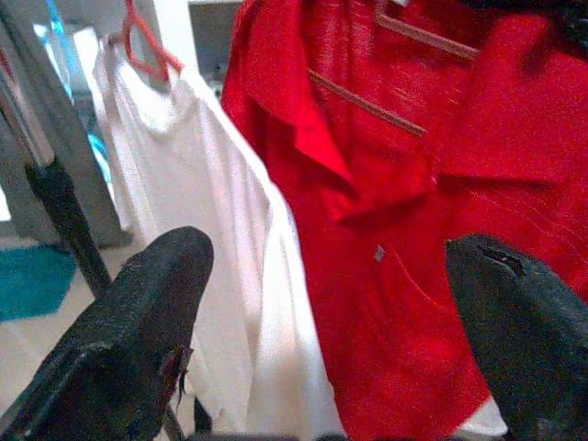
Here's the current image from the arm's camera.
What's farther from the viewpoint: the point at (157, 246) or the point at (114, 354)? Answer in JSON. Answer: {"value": "point at (157, 246)"}
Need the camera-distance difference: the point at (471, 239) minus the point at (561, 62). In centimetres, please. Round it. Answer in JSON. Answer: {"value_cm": -10}
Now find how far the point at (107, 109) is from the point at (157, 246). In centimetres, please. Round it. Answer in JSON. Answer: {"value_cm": 36}
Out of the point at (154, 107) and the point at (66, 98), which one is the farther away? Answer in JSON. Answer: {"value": "point at (66, 98)"}
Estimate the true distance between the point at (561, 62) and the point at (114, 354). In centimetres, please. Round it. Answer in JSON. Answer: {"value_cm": 24}
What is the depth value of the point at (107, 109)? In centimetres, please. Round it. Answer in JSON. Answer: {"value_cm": 38}
